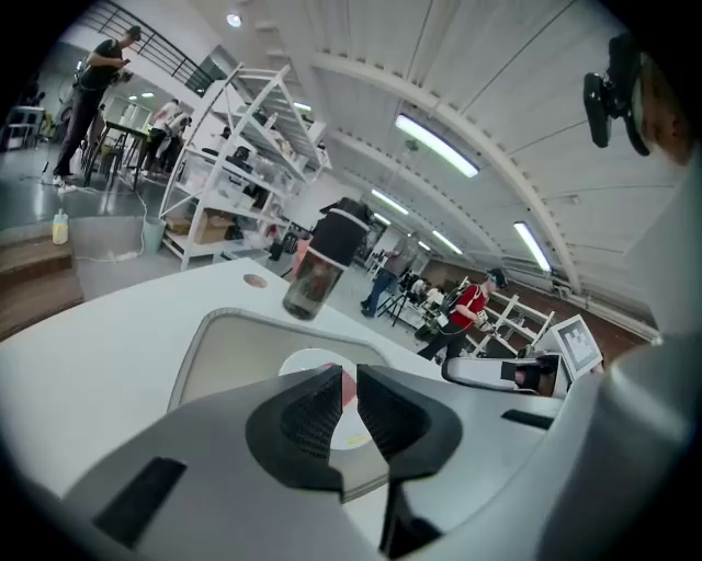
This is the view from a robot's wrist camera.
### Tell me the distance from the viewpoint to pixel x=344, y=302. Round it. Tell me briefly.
Close to 9 ft.

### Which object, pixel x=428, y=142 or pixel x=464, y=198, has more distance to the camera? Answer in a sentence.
Pixel x=464, y=198 lies farther out.

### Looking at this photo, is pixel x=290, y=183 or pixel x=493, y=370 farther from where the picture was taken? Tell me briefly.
Probably pixel x=290, y=183.

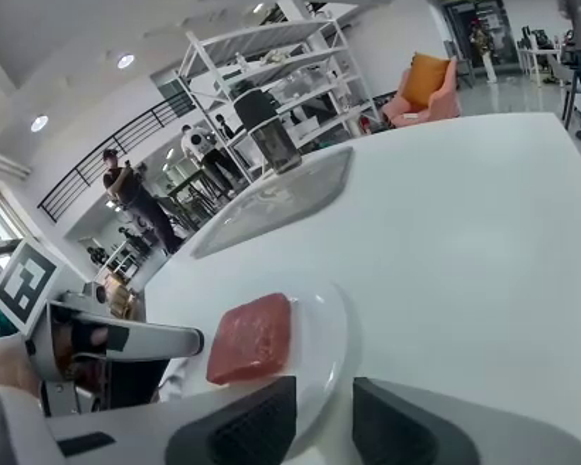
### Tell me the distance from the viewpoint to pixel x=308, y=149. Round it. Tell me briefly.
Close to 8 ft.

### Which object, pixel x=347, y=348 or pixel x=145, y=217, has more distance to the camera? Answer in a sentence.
Pixel x=145, y=217 lies farther out.

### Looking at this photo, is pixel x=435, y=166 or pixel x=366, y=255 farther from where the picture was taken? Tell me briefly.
Probably pixel x=435, y=166.

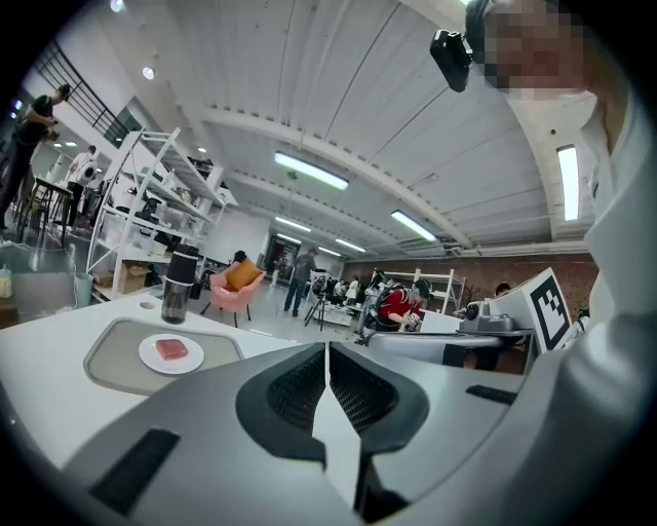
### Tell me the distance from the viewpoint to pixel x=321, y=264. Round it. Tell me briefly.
Close to 17 ft.

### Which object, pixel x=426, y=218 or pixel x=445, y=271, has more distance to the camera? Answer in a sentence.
Pixel x=445, y=271 lies farther out.

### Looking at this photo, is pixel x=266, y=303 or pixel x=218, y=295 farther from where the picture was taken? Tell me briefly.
Probably pixel x=266, y=303.

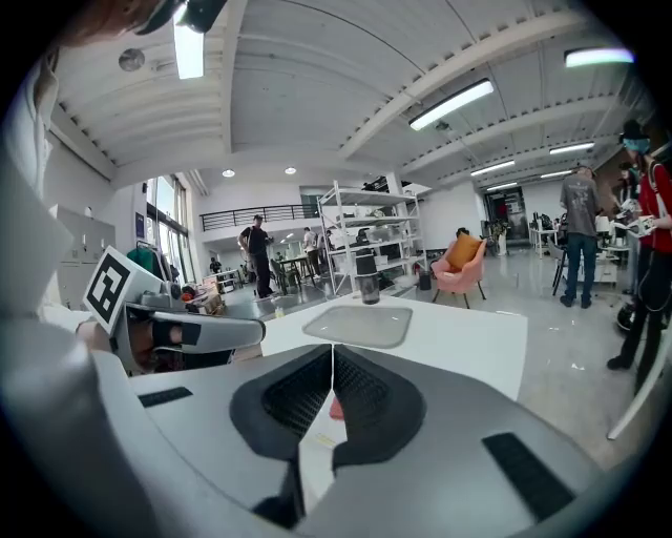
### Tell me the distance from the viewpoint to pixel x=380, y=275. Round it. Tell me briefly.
Close to 9 ft.

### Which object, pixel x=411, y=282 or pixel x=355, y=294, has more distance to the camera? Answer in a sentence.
Pixel x=411, y=282 lies farther out.

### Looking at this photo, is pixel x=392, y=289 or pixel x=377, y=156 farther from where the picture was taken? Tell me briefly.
Probably pixel x=377, y=156.

